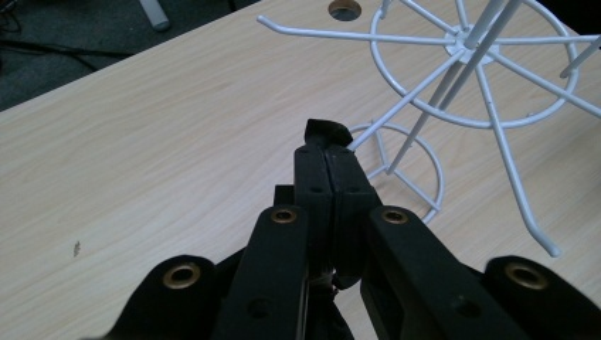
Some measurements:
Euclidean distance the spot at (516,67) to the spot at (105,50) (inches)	59
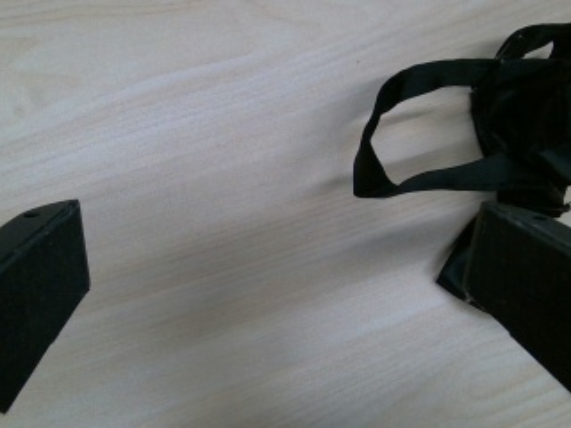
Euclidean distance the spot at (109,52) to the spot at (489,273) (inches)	6
